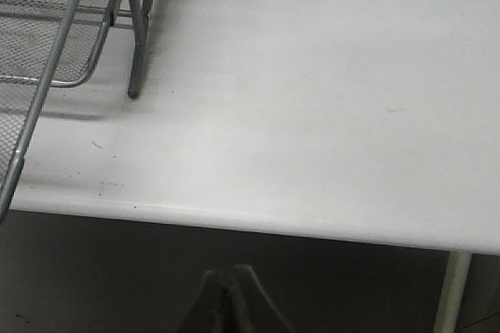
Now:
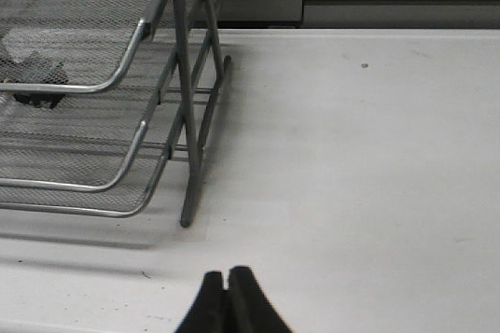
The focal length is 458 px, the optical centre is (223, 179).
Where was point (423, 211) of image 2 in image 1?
[361, 82]
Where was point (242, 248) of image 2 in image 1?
[190, 120]
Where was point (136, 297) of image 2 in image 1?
[88, 165]
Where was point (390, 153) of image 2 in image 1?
[336, 24]
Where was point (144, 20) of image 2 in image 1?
out of view
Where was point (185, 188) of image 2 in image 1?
[131, 58]
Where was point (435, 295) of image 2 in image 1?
[362, 159]
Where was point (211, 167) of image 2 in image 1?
[157, 36]
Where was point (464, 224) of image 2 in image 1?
[396, 94]
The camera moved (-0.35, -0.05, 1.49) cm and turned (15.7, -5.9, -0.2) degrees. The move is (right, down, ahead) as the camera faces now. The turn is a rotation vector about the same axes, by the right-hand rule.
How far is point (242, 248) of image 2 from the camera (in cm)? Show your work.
Match in image 1: (190, 120)
Lens distortion: small
Without the rotation = (190, 120) rotated by (-15.7, 5.9, 0.2) degrees = (237, 246)
Parallax in x = 237 - 242 = -5 px, too small to triangulate
Depth by eye ~ 40.3 cm
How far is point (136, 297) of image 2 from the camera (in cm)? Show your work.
Match in image 1: (88, 165)
Lens distortion: small
Without the rotation = (88, 165) rotated by (-15.7, 5.9, 0.2) degrees = (135, 291)
Parallax in y = 291 - 297 = -6 px, too small to triangulate
Depth by eye ~ 37.6 cm
